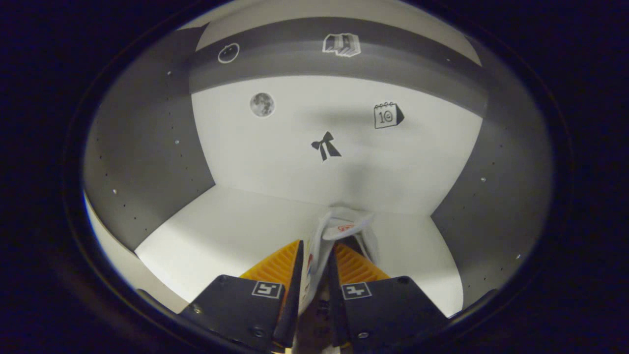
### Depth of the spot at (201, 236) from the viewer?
0.185m.

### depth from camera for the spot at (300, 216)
0.264m.

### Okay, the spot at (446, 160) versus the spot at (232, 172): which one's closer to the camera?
The spot at (446, 160).

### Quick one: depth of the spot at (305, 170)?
0.253m.

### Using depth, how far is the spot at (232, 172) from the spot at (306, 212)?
0.173m.

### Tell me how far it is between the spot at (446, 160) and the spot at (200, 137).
0.448m.

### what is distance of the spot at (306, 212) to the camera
0.274m.

